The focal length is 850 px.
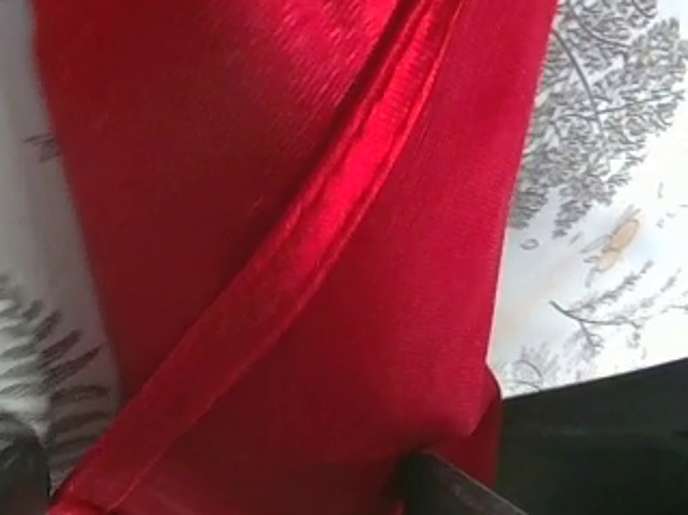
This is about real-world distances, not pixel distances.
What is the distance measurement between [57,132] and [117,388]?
55 mm

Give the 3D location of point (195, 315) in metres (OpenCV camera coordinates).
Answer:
(-0.022, 0.008, 0.122)

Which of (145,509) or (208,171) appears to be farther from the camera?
(145,509)

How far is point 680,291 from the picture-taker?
287 mm

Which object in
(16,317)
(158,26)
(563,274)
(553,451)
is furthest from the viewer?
(563,274)

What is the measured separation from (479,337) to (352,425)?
0.087 feet

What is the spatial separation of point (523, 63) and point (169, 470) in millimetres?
82

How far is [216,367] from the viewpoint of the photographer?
124 millimetres

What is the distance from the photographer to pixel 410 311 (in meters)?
0.128

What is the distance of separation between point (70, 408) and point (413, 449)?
0.059 m

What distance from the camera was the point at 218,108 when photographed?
0.106 meters

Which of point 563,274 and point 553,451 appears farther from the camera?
point 563,274

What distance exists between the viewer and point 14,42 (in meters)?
0.100

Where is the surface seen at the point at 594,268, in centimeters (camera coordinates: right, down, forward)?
(6.6, 0.4, 23.6)

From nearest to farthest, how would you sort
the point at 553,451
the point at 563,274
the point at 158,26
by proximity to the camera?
the point at 158,26
the point at 553,451
the point at 563,274

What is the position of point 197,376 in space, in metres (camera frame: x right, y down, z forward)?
(-0.022, 0.018, 0.125)

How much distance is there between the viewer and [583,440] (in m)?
0.167

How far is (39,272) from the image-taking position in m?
0.121

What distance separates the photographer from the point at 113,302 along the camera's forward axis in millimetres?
124

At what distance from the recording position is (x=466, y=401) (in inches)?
5.79

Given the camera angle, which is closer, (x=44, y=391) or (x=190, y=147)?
(x=190, y=147)

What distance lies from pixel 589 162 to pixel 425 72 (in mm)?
100
